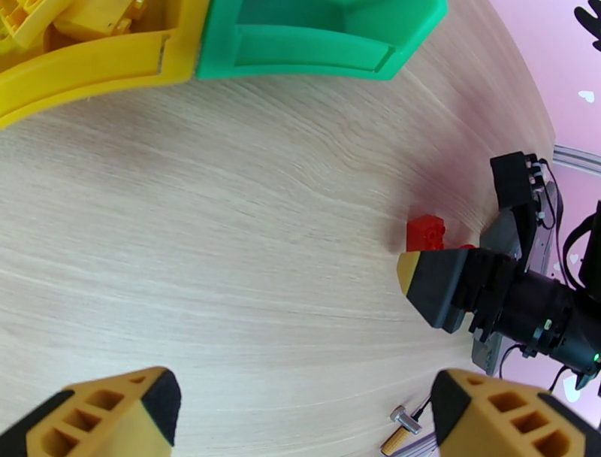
Prompt: What advance is still needed to bring the fingertips level with the yellow bin near 90,68 in metres?
Response: approx. 0.050 m

Prompt: Find the left/right offset of the yellow bin near 90,68 relative to the tips of the gripper. Use metres.
Response: left by 0.086 m

